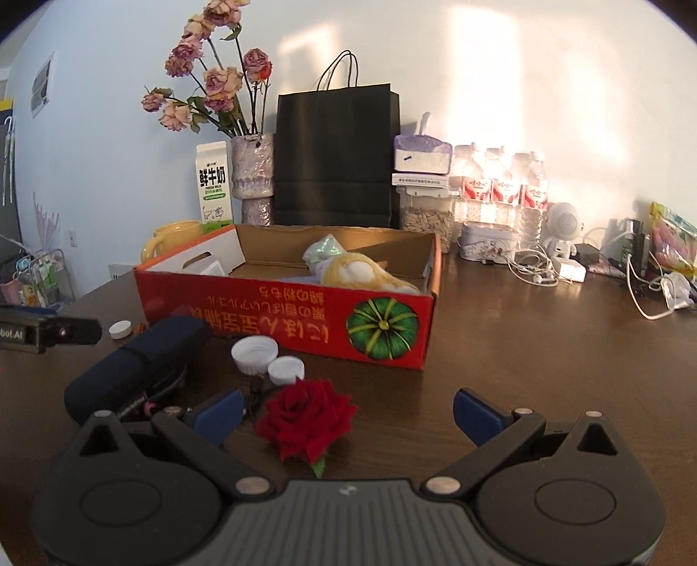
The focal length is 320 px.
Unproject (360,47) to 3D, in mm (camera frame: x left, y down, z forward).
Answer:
(-24, -606, 551)

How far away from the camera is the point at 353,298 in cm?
25.4

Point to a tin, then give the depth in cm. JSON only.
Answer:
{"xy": [489, 241], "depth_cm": 54.0}

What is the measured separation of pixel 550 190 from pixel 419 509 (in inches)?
28.87

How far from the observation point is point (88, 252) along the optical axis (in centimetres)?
117.1

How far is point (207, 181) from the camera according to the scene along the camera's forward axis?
2.043 feet

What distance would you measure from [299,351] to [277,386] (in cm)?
5.3

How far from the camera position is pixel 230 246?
19.40 inches

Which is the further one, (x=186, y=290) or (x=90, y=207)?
(x=90, y=207)

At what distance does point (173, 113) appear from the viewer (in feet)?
1.682

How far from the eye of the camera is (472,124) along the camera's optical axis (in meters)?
0.564

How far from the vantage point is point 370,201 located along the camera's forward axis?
1.964 ft

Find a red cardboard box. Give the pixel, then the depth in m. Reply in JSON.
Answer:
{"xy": [278, 314], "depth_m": 0.281}

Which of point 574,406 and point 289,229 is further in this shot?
point 289,229

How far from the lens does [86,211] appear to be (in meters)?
1.066

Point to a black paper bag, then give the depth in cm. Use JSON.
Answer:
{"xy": [335, 156], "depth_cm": 59.0}

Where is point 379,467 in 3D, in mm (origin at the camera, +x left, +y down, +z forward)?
(-19, 95, 185)

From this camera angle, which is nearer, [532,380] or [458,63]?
[532,380]

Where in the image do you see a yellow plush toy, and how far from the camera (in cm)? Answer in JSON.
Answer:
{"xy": [361, 272], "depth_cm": 28.8}

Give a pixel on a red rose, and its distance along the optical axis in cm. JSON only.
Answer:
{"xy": [306, 419], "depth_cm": 18.2}

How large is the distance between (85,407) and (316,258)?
334 millimetres

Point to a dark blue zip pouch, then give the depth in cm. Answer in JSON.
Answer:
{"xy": [136, 370], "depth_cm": 19.2}

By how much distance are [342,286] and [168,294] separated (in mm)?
189
